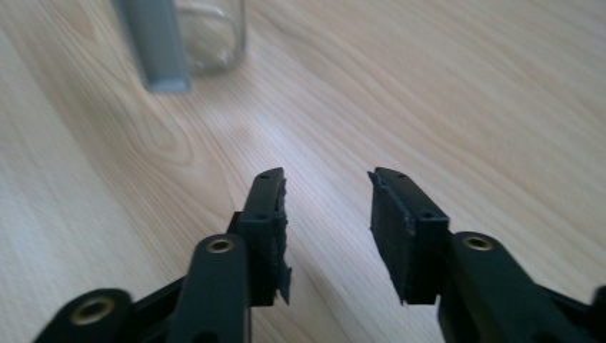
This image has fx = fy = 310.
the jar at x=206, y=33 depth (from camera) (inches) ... 8.4
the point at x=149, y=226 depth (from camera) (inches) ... 5.5
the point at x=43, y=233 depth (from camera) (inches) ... 5.3
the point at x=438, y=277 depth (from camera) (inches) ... 2.9
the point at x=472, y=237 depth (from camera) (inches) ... 2.7
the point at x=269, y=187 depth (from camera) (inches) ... 3.5
